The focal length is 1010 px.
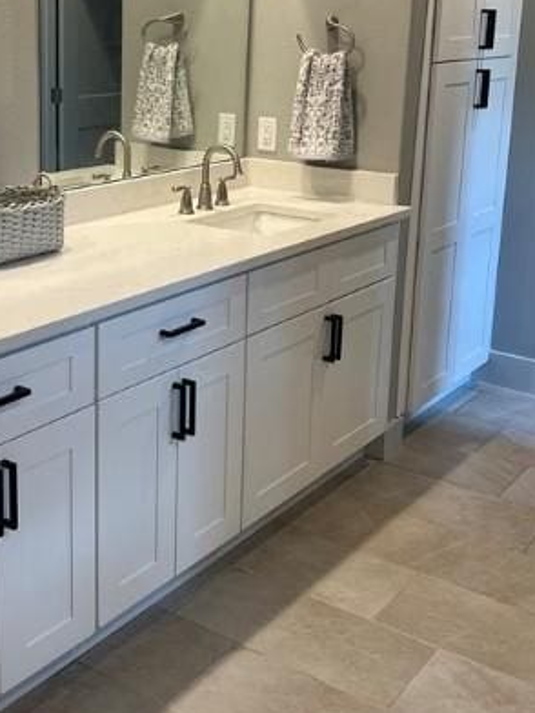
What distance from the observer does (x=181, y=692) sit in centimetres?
233

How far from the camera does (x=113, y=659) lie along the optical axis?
7.95ft

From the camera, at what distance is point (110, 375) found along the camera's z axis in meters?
2.15

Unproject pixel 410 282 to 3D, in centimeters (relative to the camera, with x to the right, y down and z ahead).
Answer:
(48, -25, 349)

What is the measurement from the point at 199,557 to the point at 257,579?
0.23 meters

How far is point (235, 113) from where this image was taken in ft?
11.3

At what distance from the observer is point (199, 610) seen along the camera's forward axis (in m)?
2.63

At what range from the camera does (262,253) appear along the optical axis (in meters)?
2.57

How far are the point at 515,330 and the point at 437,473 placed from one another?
3.29 ft

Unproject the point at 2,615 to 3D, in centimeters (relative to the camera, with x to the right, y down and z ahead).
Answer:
(-52, 51, 202)

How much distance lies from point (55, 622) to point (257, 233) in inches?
51.4

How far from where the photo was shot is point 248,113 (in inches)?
137

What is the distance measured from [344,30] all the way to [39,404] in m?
1.82

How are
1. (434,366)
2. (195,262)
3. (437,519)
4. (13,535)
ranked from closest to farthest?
1. (13,535)
2. (195,262)
3. (437,519)
4. (434,366)

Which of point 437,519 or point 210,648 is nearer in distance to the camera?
point 210,648

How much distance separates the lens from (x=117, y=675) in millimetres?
2368

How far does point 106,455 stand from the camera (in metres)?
2.20

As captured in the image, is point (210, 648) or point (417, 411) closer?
point (210, 648)

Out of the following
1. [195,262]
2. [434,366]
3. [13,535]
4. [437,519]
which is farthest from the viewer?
[434,366]

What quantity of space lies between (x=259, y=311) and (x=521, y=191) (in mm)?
1874

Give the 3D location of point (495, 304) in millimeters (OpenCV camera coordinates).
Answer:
(927, -220, 4261)

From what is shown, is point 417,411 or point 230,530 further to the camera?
point 417,411

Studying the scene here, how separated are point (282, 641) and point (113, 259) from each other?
1.01 metres
